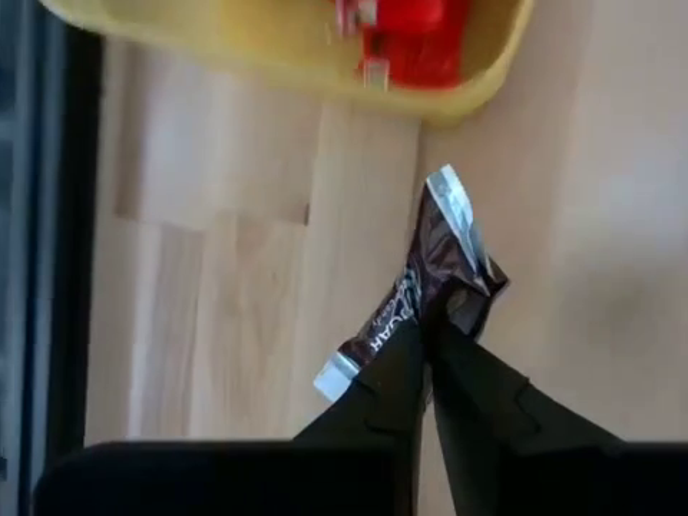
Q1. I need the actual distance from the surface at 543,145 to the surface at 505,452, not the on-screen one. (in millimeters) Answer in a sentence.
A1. From the surface at 543,145 to the surface at 505,452 it is 118 mm.

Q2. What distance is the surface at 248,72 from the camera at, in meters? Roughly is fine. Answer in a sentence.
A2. From the viewpoint of this photo, the surface at 248,72 is 0.18 m away.

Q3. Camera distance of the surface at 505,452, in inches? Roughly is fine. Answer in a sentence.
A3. The camera sees the surface at 505,452 at a depth of 2 in.

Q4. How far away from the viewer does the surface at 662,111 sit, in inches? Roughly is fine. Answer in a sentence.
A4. The range from the camera to the surface at 662,111 is 5 in.

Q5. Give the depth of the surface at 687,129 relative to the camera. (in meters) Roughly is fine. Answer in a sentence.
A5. From the lens, the surface at 687,129 is about 0.13 m away.

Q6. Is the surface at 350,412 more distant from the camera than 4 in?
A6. no

